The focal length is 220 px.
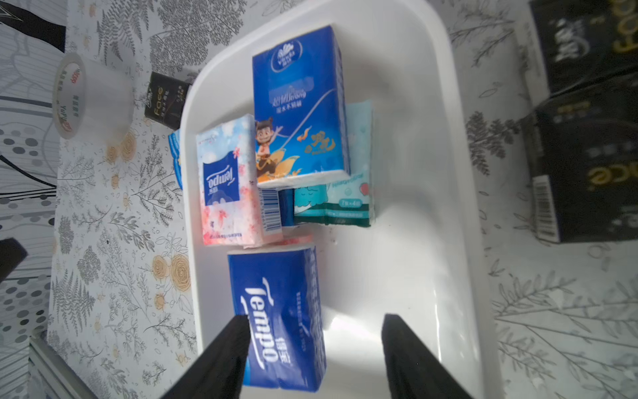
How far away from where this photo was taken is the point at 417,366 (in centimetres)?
6.6

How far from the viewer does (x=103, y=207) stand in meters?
0.329

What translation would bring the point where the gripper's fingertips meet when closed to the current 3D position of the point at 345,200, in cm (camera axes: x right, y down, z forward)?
(1.7, -5.0, 4.3)

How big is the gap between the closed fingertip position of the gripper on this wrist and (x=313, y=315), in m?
0.034

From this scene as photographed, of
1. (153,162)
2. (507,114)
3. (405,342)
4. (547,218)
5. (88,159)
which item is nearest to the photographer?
(405,342)

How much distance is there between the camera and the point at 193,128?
154 millimetres

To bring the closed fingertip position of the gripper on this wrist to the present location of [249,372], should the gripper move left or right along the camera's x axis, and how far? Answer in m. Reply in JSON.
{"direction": "left", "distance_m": 0.039}

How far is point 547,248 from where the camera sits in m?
0.124

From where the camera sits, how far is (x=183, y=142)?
0.502 feet

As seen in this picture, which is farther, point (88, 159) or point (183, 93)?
point (88, 159)

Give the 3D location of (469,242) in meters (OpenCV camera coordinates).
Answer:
(0.058, 0.015, 0.085)

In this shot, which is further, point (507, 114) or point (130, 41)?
point (130, 41)

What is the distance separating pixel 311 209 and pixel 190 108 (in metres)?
0.103

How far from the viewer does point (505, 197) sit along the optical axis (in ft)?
0.431

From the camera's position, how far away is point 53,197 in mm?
403

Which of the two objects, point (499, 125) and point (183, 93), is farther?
point (183, 93)

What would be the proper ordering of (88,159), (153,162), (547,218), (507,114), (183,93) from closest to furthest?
(547,218) < (507,114) < (183,93) < (153,162) < (88,159)

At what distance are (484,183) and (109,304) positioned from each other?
46.9 centimetres

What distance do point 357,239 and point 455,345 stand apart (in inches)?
3.34

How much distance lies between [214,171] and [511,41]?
0.193 m

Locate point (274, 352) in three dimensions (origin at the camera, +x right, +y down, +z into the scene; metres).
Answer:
(-0.023, 0.080, 0.125)

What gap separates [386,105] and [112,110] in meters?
0.326

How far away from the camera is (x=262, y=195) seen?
13.9 centimetres

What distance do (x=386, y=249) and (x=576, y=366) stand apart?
0.110 metres

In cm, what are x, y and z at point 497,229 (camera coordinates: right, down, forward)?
(10.8, 1.7, 13.3)

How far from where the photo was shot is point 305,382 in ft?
0.399

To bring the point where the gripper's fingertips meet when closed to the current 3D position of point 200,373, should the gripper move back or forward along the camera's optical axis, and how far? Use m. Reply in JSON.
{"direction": "back", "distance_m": 0.032}
